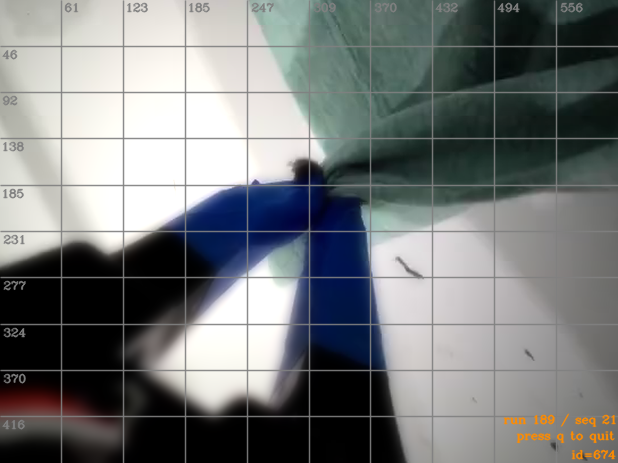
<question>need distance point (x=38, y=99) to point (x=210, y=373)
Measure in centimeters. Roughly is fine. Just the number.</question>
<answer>16</answer>
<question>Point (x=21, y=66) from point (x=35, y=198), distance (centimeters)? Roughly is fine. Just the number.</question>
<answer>8</answer>
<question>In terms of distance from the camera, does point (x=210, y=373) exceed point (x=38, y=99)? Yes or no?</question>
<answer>Yes.</answer>
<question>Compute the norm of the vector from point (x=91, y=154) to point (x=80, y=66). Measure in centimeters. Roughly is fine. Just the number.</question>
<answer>4</answer>
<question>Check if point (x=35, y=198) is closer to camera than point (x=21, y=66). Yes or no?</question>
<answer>No.</answer>
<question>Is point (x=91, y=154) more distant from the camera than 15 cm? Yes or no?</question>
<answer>Yes.</answer>
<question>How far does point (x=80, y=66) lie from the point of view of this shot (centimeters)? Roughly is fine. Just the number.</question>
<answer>22</answer>
